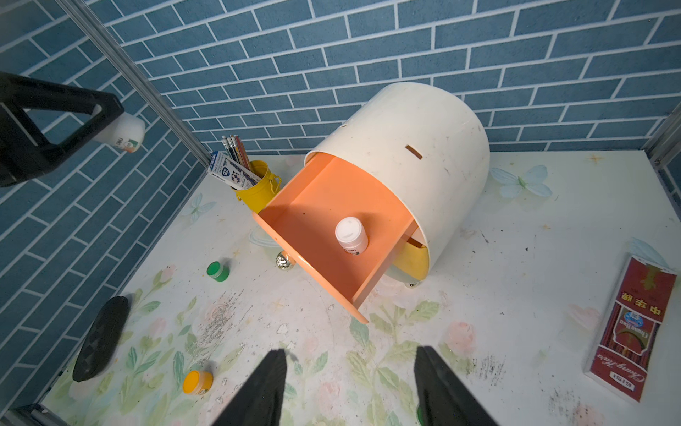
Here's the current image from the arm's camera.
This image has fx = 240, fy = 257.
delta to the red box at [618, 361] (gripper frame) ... right 356 mm, then down 203 mm, then forward 142 mm
